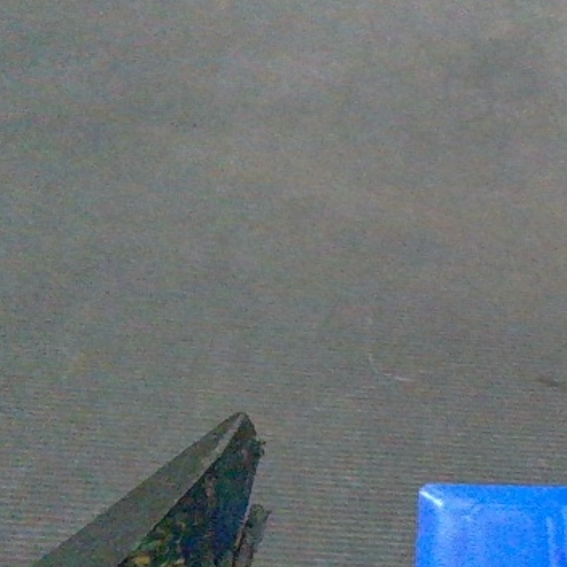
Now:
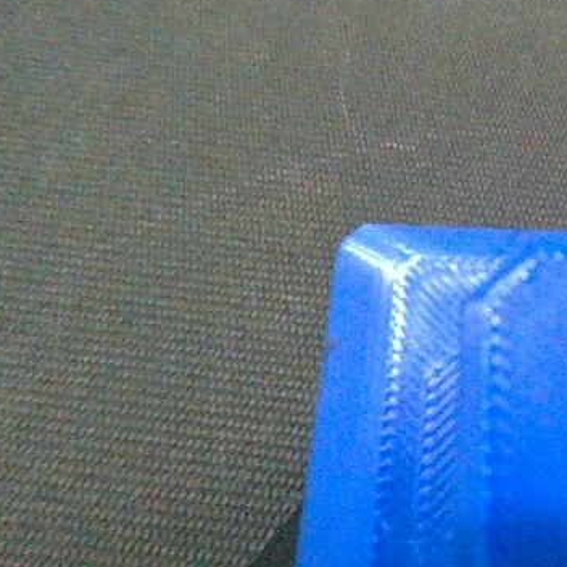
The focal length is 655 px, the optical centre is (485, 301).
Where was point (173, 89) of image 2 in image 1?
[267, 350]
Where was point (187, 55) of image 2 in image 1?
[272, 327]
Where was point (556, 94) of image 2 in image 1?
[495, 338]
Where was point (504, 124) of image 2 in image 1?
[466, 361]
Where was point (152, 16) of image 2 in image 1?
[248, 302]
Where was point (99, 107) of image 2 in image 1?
[224, 364]
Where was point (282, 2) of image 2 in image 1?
[326, 286]
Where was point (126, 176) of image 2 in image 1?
[246, 408]
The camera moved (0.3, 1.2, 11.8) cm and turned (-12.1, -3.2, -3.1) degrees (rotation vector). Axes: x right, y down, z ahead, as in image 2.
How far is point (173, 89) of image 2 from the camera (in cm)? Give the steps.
Match in image 1: (267, 350)
Lens distortion: small
Without the rotation = (267, 350) rotated by (12.1, 3.2, 3.1) degrees = (307, 201)
Shift in x = 307 − 173 = 134 px
Pixels from centre = 307 − 485 = -178 px
Depth = (focal length × move right − pixels from centre × move ahead) / shift = (655 × 0.3 − (-178) × 11.8) / 134 = (196.5 − (-2100.4)) / 134 = 2296.9 / 134 = 17.1 cm
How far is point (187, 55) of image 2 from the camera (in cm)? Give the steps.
Match in image 1: (272, 327)
Lens distortion: small
Without the rotation = (272, 327) rotated by (12.1, 3.2, 3.1) degrees = (312, 178)
Shift in x = 312 − 187 = 125 px
Pixels from centre = 312 − 485 = -173 px
Depth = (focal length × move right − pixels from centre × move ahead) / shift = (655 × 0.3 − (-173) × 11.8) / 125 = (196.5 − (-2041.4)) / 125 = 2237.9 / 125 = 17.9 cm
